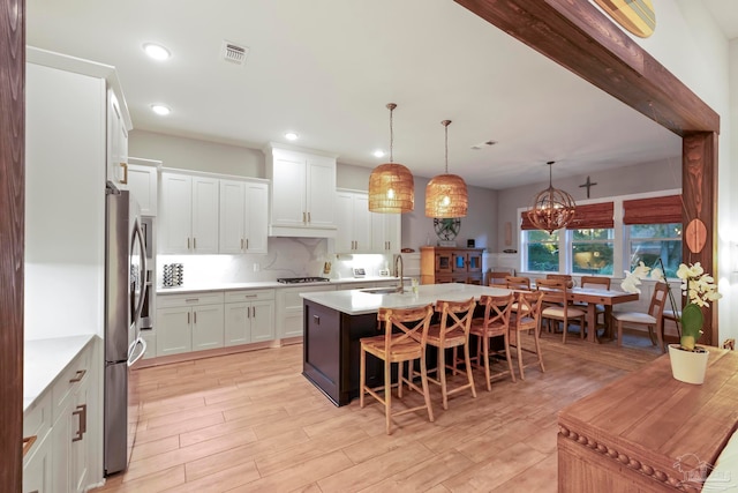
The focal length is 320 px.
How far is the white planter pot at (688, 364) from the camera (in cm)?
151.5
